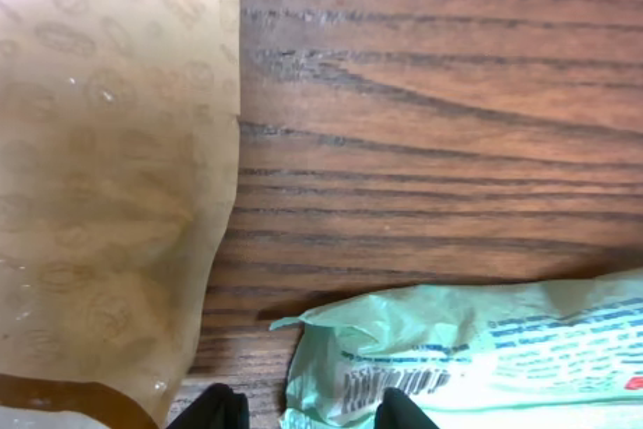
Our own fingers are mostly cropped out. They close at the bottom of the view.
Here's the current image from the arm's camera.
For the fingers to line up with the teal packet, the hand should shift 6 cm right.
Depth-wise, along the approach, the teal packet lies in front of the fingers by 1 cm.
